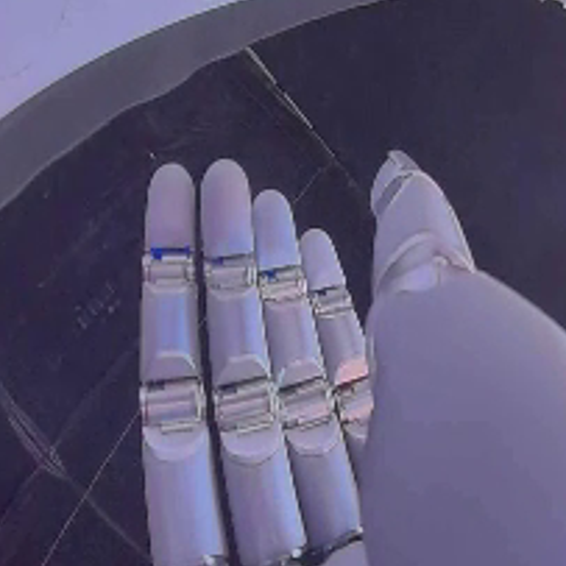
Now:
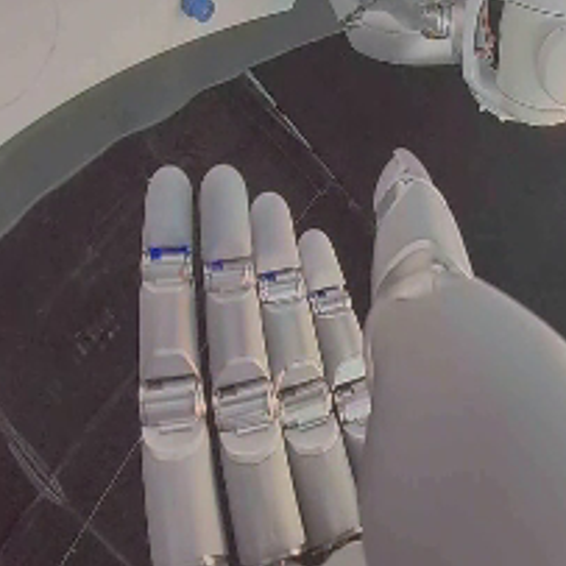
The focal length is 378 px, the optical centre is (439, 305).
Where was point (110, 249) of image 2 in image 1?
[110, 224]
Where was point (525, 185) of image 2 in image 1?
[525, 169]
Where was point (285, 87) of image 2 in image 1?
[286, 66]
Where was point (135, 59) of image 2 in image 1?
[140, 32]
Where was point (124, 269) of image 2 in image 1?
[124, 244]
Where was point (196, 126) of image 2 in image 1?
[199, 103]
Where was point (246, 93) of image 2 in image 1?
[248, 71]
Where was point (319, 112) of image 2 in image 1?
[320, 92]
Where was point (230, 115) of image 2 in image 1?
[231, 93]
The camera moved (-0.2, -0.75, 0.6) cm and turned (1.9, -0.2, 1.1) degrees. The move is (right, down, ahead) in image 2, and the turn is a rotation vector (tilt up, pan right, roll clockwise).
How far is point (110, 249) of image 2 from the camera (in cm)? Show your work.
Same point in image 1: (110, 224)
Lens distortion: too large to triangulate
Depth by eye ≈ 54.6 cm
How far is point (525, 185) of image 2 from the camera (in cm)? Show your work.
Same point in image 1: (525, 169)
Lens distortion: too large to triangulate
Depth by eye ≈ 104.4 cm
